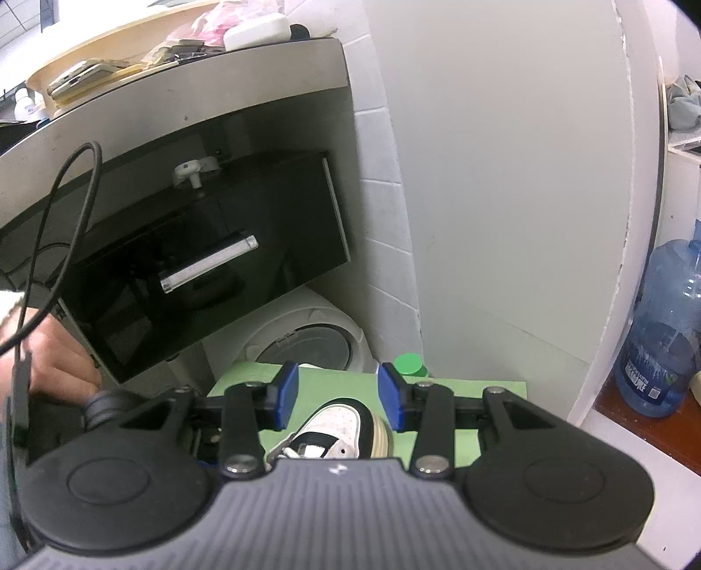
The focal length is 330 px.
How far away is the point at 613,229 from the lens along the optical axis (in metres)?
0.189

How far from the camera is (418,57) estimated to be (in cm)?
26.7

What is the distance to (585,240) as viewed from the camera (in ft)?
0.713

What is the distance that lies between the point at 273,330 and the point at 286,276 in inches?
4.27

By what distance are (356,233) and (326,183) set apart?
10.2 centimetres

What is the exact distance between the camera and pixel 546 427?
61mm

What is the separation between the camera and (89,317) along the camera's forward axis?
0.358 metres

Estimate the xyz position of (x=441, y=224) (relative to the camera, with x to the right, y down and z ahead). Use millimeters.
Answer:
(125, -80, 372)

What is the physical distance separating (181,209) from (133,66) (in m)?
0.212

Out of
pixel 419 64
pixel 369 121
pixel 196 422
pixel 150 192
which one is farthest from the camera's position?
pixel 150 192

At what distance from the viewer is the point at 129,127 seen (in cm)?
25.6

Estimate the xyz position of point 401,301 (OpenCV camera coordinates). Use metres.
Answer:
(0.106, 0.017, 0.533)

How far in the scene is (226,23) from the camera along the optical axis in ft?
1.123

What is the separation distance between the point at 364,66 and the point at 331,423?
410mm

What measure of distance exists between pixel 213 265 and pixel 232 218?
7.3cm

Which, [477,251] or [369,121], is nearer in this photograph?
[477,251]

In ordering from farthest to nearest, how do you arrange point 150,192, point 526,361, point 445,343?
point 150,192 > point 445,343 > point 526,361

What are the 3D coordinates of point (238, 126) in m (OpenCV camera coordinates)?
(-0.255, -0.426, 0.736)

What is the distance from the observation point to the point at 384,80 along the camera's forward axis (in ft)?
1.059

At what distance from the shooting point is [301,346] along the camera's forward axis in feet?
1.950

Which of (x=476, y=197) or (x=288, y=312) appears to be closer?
(x=476, y=197)

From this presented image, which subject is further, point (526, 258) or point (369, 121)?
point (369, 121)

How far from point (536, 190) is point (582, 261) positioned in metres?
0.077
